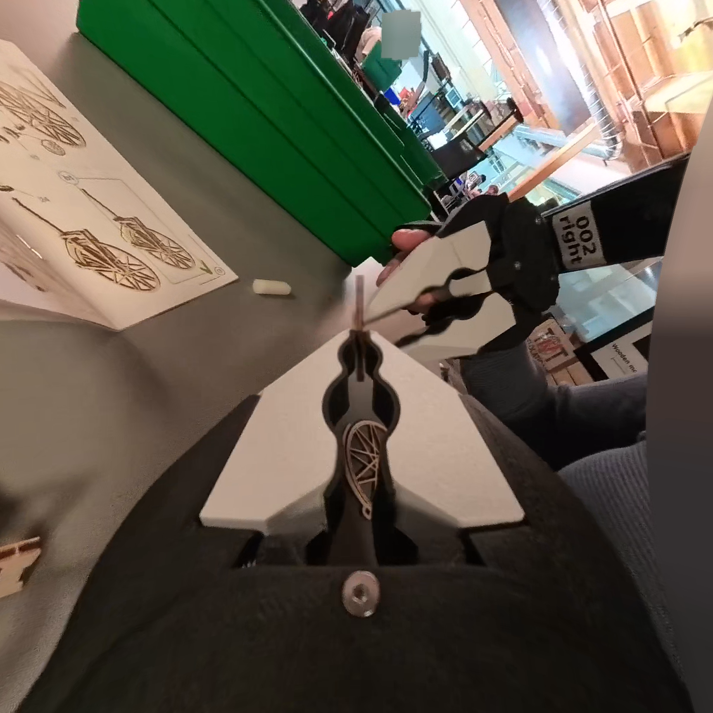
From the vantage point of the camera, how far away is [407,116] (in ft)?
12.002

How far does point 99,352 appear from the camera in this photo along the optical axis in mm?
134

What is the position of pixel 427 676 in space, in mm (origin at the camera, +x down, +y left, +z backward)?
(41, -9, -41)

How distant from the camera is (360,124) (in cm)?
26.6

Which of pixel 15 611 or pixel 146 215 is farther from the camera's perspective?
pixel 146 215

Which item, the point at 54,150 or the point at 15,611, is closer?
the point at 15,611

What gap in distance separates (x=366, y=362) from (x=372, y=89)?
401.4 cm

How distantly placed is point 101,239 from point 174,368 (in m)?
0.072

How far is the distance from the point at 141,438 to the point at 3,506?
0.128 ft

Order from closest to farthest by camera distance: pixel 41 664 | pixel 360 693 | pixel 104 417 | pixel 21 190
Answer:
pixel 360 693
pixel 41 664
pixel 104 417
pixel 21 190

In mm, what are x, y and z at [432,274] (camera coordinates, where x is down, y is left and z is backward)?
(-42, -40, -174)

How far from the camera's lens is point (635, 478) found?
220 mm

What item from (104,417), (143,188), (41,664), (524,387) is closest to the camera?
(41,664)

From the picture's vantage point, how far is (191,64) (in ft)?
0.818

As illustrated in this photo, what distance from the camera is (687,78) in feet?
12.457

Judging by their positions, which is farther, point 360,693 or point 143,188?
point 143,188

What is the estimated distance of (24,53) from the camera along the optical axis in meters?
0.193

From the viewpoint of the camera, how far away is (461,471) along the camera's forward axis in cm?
7.2

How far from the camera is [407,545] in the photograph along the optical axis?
0.622 feet

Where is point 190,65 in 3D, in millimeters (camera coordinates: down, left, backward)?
(-208, 118, -249)

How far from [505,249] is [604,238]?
5.6 centimetres

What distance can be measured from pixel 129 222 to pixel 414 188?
0.227 metres
